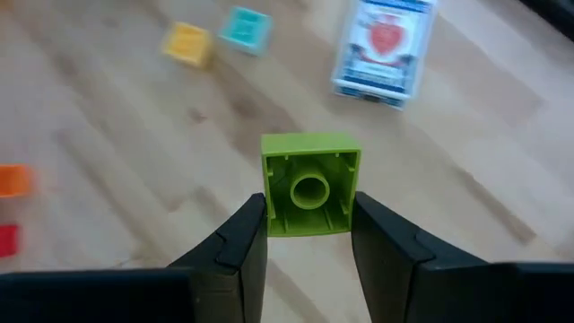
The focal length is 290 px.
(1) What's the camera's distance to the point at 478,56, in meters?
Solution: 0.256 m.
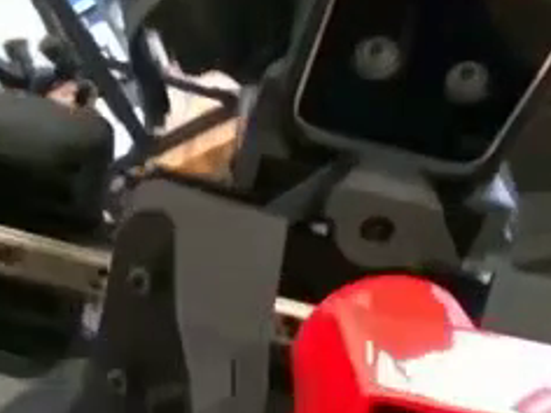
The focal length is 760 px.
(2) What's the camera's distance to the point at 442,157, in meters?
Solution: 0.167 m.
